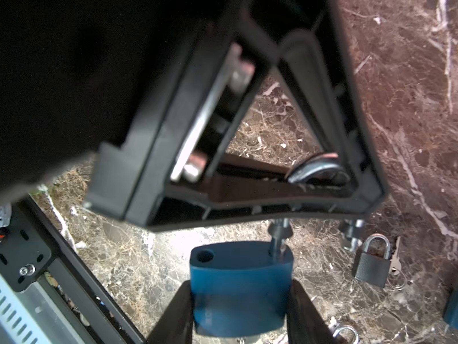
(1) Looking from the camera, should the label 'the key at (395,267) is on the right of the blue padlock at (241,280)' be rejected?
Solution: No.
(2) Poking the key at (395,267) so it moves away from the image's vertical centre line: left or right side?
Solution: Left.
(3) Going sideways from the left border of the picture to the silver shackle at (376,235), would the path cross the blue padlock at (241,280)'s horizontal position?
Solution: Yes.
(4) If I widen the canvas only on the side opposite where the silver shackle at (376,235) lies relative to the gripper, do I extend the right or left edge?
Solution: Left.
